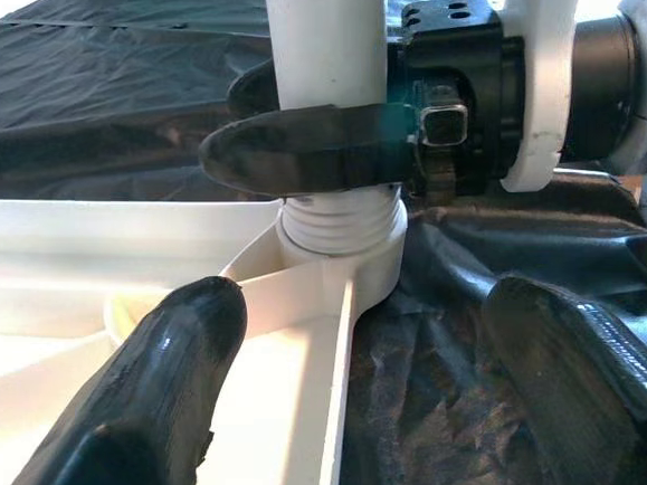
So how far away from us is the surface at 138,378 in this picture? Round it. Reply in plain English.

The estimated depth of the surface at 138,378 from the camera is 6 cm.

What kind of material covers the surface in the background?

Wrinkled black plastic sheeting.

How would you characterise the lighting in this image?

Bright, with some overexposed areas.

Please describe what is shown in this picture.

A black robotic gripper holds a white tube whose threaded end sits at the corner socket of a white plastic piece, while two dark fingers extend into the foreground.

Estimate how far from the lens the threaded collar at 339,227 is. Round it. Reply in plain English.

Along the camera's viewing axis, the threaded collar at 339,227 is 18 cm out.

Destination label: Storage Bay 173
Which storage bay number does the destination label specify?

The label specifies Storage Bay 173.

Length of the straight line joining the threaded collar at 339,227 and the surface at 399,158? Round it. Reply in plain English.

The distance of the threaded collar at 339,227 from the surface at 399,158 is about 5 cm.

